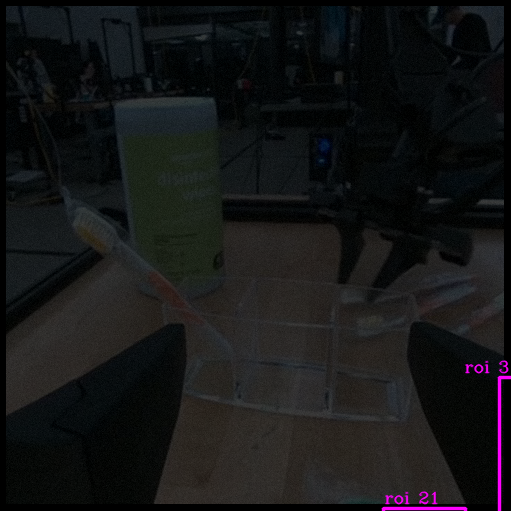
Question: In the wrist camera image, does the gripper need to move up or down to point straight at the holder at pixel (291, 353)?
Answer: down

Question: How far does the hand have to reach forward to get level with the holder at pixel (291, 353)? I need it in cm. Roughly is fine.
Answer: 27

